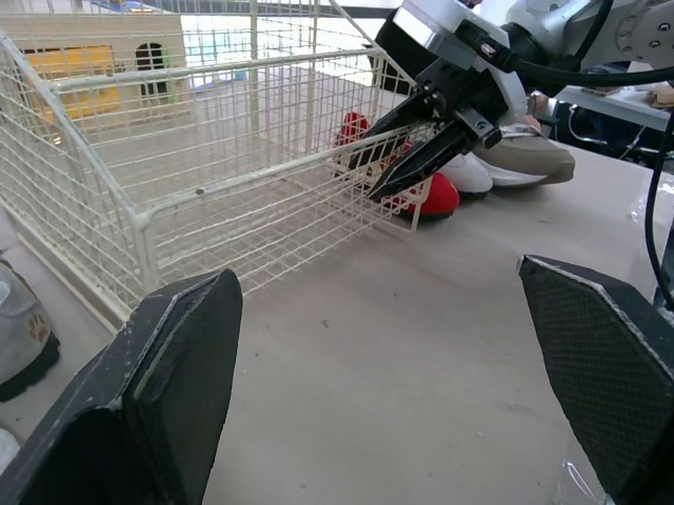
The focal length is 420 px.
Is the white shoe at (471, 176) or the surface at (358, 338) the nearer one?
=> the surface at (358, 338)
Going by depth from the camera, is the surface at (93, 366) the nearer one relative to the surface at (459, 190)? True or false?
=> true
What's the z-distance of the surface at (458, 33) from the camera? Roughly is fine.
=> around 0.23 m
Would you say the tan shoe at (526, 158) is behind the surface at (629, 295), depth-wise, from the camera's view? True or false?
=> true
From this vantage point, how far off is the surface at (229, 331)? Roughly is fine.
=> around 0.09 m
